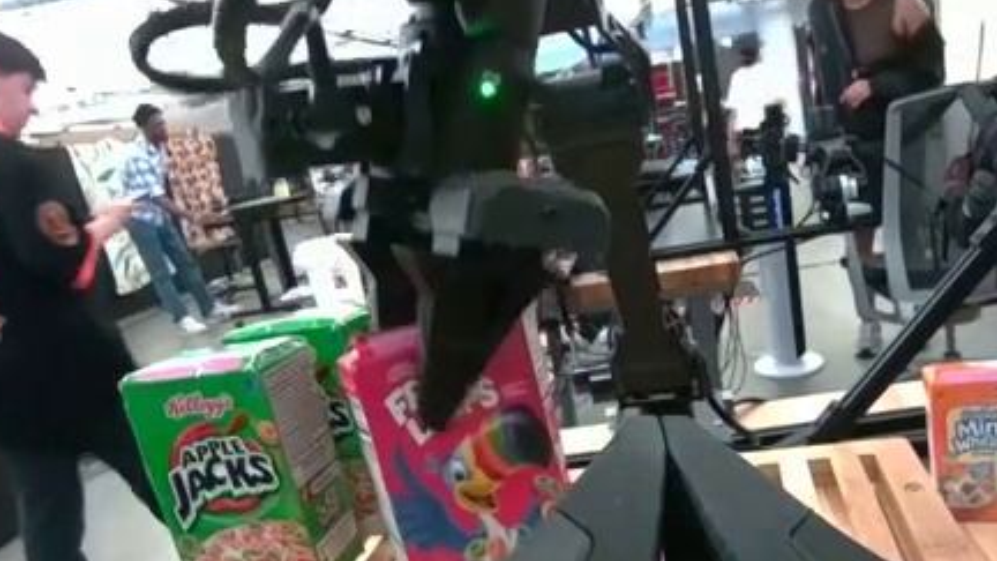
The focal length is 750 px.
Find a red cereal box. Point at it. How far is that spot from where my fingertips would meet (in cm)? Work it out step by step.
Where the fingertips would meet: at (667, 452), depth ≈ 11.0 cm
Red cereal box: at (467, 455), depth ≈ 31.6 cm
Ahead = object depth - fingertip depth = 31.6 - 11.0 = 20.6 cm
Right of the fingertips ≈ -6.5 cm
Down from the fingertips ≈ 3.8 cm
Total distance = √(ahead² + right² + down²) = √(20.6² + (-6.5)² + 3.8²) = 21.9 cm
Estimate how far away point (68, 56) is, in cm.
432.5
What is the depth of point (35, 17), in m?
4.21
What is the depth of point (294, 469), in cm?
33.9
